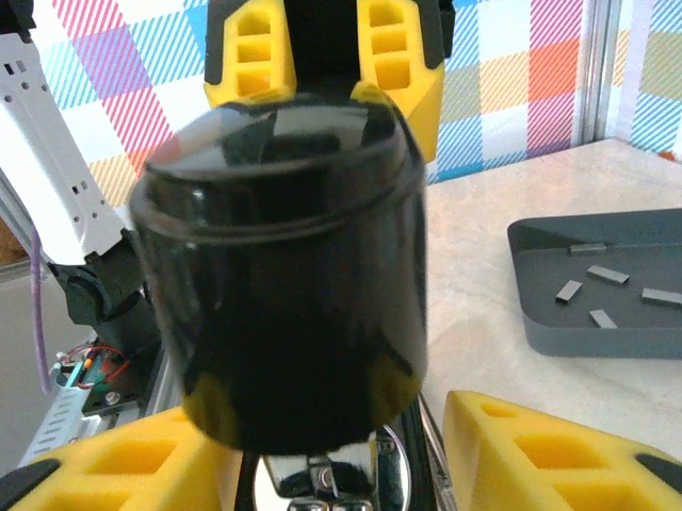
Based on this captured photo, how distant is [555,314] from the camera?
0.406 m

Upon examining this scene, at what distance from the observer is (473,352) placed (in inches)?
15.47

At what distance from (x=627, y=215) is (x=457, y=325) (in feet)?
0.747

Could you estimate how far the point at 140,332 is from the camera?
0.477 metres

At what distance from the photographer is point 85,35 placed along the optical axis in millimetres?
600

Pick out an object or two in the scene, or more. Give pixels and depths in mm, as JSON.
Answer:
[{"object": "dark grey tray", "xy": [553, 341], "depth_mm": 354}, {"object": "staples", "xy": [610, 274], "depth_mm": 425}]

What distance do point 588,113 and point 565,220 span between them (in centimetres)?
40.4

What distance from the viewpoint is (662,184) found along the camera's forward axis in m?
0.561

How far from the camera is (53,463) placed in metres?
0.063

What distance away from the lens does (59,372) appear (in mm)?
493

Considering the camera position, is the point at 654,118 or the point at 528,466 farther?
the point at 654,118

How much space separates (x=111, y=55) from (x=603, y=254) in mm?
716

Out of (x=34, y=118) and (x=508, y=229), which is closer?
(x=34, y=118)

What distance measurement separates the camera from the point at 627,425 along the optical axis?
1.002 ft

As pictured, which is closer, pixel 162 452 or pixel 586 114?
pixel 162 452

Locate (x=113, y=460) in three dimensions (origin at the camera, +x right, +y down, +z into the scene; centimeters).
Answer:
(-3.6, 3.3, 6.8)

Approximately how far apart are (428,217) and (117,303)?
1.399 ft

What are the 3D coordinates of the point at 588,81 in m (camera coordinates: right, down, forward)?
(0.442, -0.307, 0.725)
